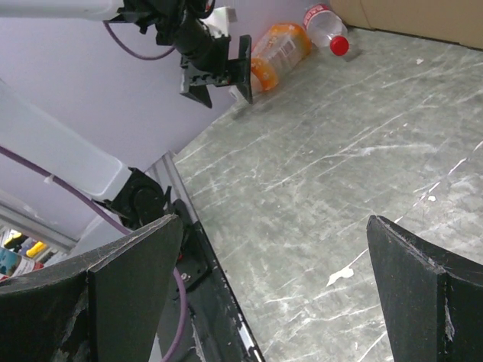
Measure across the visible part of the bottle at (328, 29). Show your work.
Actual size ≈ 7.1 cm
Endpoints: (315, 43), (340, 18)
Size in pixels = √((340 - 315)² + (43 - 18)²) = 35 px
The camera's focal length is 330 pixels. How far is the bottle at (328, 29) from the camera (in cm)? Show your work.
Distance = focal length · actual size / size in pixels = 330 · 7.1 / 35 = 66.9 cm
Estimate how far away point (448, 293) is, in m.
0.075
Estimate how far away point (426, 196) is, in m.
0.374
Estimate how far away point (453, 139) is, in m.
0.400
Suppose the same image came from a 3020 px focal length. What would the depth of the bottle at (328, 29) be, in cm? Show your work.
Distance = focal length · actual size / size in pixels = 3020 · 7.1 / 35 = 612.6 cm
